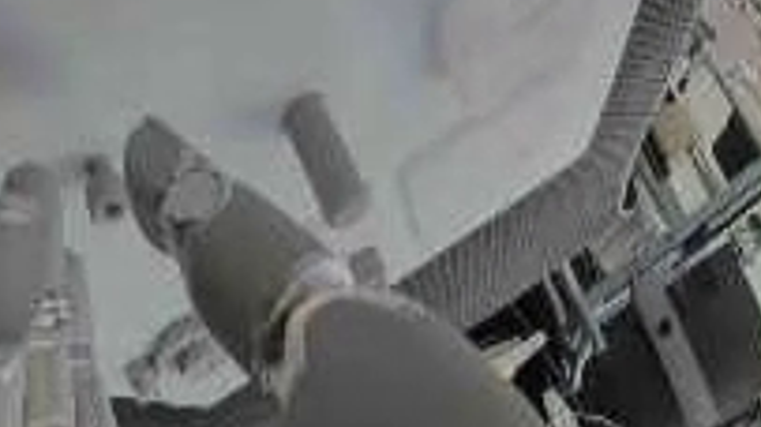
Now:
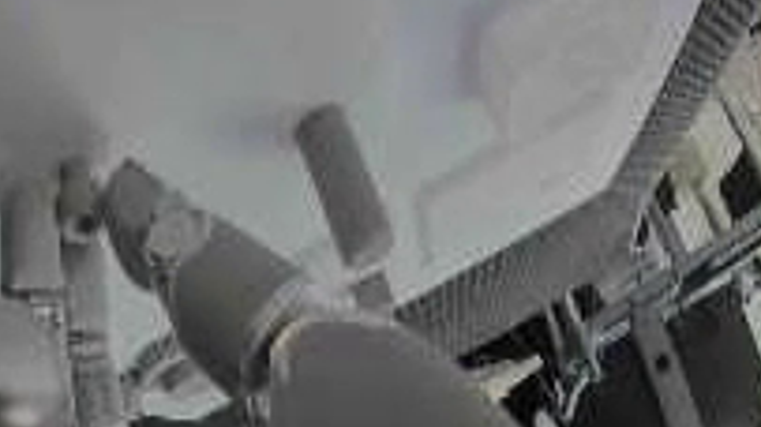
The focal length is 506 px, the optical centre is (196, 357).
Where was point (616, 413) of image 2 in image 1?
[621, 382]
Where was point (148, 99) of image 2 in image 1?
[155, 99]
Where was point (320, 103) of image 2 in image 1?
[301, 92]
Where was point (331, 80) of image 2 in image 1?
[309, 71]
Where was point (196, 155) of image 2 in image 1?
[197, 145]
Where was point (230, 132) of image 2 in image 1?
[225, 123]
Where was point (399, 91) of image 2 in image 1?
[371, 77]
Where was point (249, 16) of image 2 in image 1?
[235, 25]
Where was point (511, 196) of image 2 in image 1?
[490, 167]
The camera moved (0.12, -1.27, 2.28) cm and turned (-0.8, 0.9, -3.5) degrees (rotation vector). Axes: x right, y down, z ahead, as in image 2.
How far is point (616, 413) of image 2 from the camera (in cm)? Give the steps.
Same point in image 1: (621, 382)
Lens distortion: too large to triangulate
Depth by eye ≈ 97.4 cm
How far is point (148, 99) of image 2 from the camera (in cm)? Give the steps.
Same point in image 1: (155, 99)
Lens distortion: too large to triangulate
Depth by eye ≈ 11.2 cm
